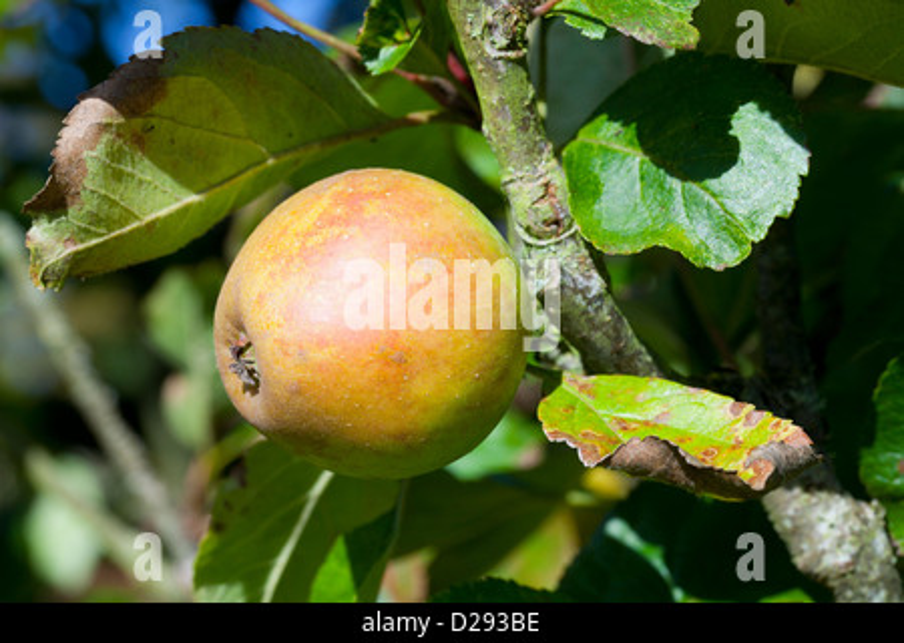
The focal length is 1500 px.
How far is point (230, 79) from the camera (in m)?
0.321
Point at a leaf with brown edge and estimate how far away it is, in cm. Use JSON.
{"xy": [185, 147], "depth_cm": 32.0}
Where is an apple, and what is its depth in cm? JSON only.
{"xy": [372, 326], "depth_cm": 28.3}
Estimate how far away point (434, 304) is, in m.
0.286
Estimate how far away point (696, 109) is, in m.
0.304
